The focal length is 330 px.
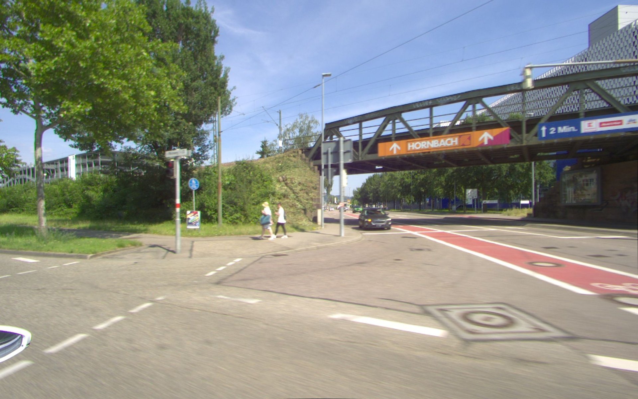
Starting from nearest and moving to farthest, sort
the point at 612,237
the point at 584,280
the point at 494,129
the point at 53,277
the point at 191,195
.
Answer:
the point at 584,280
the point at 53,277
the point at 612,237
the point at 494,129
the point at 191,195

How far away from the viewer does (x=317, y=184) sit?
26.7 meters

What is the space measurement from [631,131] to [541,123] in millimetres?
4140

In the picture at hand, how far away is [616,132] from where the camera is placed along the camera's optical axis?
59.1ft

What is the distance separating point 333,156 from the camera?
16093mm

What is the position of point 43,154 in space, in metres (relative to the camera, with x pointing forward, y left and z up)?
(14.23, 12.06, 2.13)

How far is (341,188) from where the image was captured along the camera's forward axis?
1567 centimetres

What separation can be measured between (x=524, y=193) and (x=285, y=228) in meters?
50.0

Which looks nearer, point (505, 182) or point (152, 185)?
point (152, 185)

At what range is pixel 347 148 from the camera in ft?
51.8

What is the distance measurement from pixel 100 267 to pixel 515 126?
2380 cm

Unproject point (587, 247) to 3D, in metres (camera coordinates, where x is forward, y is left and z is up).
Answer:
(11.08, -9.13, -1.38)

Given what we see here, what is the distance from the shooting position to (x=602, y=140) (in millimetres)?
20918

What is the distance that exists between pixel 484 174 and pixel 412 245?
52.2 m

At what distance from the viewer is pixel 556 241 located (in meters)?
13.0

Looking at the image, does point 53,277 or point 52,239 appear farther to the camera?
point 52,239

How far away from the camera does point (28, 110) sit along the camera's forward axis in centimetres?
1424

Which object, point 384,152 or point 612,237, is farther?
point 384,152

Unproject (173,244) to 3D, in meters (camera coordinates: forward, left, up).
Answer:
(12.98, 5.79, -1.48)

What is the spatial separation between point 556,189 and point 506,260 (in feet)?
88.5

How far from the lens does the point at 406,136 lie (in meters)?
25.5

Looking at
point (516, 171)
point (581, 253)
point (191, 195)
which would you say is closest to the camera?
point (581, 253)

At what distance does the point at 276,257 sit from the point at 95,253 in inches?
232
